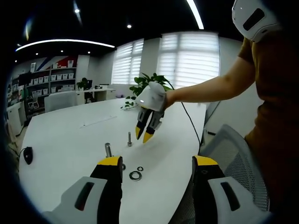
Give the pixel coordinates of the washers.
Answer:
(136, 175)

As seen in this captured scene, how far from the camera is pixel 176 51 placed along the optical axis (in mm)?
2246

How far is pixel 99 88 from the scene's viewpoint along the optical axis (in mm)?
2859

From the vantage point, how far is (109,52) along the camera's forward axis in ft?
12.07

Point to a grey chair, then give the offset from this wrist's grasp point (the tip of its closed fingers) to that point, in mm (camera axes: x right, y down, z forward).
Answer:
(233,154), offset (235, 61, 88)

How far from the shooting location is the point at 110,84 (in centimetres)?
390.3

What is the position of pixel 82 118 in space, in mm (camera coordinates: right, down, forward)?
(-503, 26, 569)

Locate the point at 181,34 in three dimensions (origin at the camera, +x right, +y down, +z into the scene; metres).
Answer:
(0.802, -2.269, 2.022)

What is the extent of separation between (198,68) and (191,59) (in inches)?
12.15

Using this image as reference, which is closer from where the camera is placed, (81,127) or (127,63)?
(81,127)

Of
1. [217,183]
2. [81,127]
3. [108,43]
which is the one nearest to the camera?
[217,183]

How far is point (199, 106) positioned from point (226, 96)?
51.79 inches

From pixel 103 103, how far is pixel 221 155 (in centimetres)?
115.3

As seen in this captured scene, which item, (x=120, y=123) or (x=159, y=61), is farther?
(x=159, y=61)

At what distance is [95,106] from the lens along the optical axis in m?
0.89

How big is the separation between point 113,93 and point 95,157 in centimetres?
329.3

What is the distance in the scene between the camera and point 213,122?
2032 mm

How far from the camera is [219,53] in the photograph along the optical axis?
5.480 feet

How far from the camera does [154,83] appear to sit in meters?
0.25
